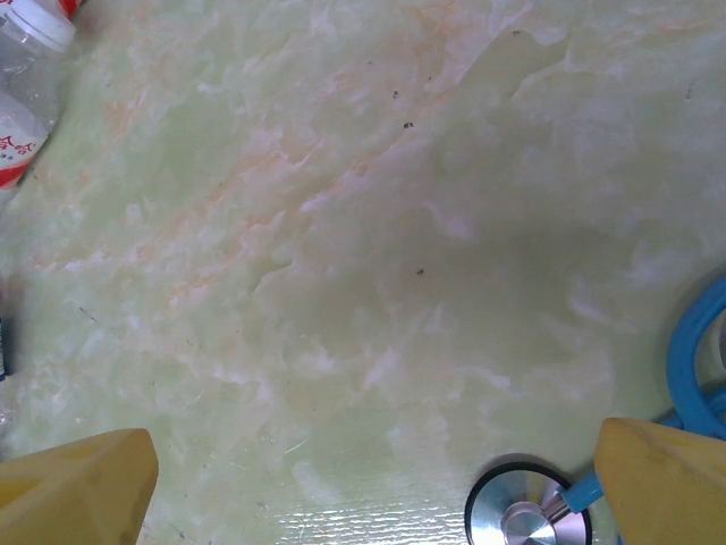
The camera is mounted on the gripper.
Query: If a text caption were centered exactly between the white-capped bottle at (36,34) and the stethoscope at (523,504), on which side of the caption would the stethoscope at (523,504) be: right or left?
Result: right
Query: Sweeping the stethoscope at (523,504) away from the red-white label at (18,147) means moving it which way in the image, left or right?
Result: right
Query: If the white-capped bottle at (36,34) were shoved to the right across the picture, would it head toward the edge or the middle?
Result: the middle
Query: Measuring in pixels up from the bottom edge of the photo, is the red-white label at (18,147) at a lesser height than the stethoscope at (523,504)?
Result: no
